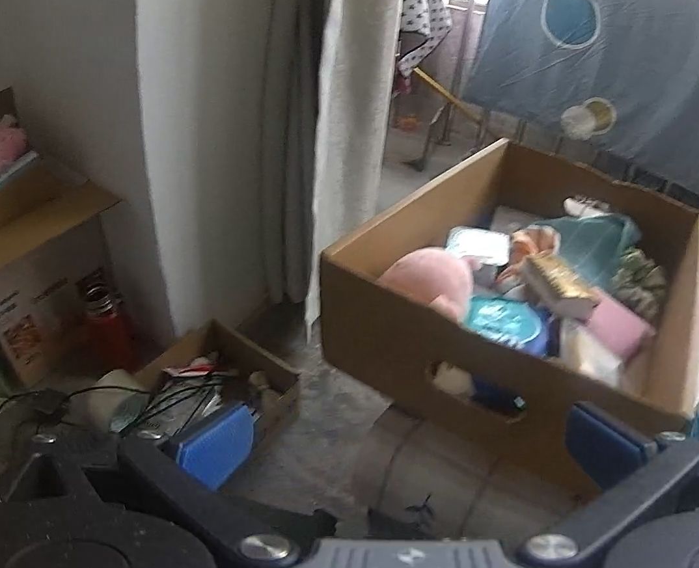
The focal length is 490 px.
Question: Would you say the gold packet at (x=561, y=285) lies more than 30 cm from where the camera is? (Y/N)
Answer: Y

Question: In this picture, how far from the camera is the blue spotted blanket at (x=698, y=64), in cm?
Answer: 111.8 cm

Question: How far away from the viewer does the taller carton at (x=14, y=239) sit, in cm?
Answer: 62.7 cm

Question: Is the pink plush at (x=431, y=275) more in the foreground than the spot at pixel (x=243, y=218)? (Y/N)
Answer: Y

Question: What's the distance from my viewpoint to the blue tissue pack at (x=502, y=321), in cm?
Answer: 40.9 cm

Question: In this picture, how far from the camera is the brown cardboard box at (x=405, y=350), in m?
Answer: 0.355 m

